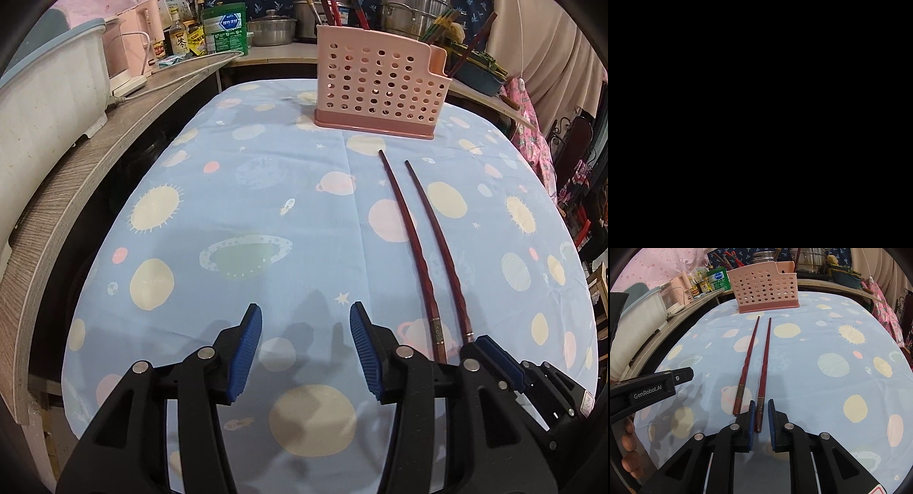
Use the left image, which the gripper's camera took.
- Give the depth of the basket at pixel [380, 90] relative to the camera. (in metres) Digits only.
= 0.240
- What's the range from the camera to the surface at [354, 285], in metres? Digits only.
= 0.168
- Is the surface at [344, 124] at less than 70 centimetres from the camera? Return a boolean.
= True
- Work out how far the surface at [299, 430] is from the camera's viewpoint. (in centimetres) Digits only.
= 11.3
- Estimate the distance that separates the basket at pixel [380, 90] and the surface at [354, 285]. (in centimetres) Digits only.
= 24.6
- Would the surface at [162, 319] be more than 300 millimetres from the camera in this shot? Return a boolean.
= False
